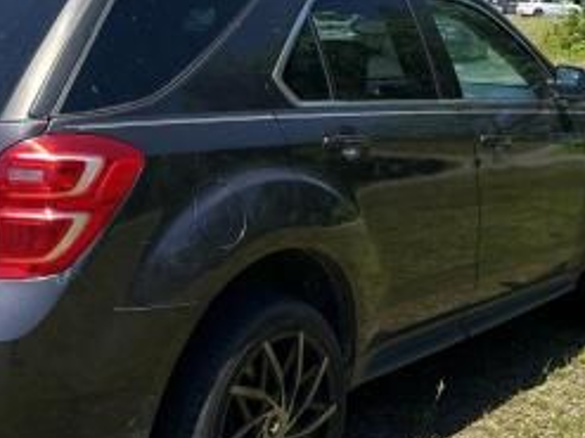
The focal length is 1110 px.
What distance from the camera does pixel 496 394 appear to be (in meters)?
4.53

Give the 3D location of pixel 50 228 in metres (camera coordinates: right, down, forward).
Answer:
(-0.57, 0.02, 2.58)

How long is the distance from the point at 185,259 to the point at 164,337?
202 mm

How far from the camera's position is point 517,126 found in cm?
435

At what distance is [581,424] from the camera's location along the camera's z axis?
4214mm

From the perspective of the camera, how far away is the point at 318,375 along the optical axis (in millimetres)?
3295

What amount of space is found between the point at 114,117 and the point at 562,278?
2.72 m

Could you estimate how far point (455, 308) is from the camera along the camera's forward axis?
13.4 ft

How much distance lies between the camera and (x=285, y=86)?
328 cm

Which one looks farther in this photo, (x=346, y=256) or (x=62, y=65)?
(x=346, y=256)

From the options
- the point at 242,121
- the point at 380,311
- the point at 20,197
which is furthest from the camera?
the point at 380,311

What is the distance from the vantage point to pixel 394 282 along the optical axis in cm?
366

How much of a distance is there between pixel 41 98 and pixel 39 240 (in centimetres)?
35

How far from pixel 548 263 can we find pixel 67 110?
2.64 meters

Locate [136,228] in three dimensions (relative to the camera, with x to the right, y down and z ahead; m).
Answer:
(-0.38, 0.02, 2.69)

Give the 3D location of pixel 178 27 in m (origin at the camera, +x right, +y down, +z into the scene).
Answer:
(-0.31, -0.53, 3.03)

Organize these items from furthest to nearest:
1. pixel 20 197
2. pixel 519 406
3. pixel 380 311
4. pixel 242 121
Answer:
pixel 519 406, pixel 380 311, pixel 242 121, pixel 20 197

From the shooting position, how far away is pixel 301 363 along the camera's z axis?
3.23 m

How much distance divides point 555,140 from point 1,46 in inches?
102

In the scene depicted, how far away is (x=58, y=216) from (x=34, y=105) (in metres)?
0.29

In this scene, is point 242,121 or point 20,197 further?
point 242,121

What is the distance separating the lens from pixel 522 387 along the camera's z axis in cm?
462

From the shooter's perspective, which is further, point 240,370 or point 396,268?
point 396,268
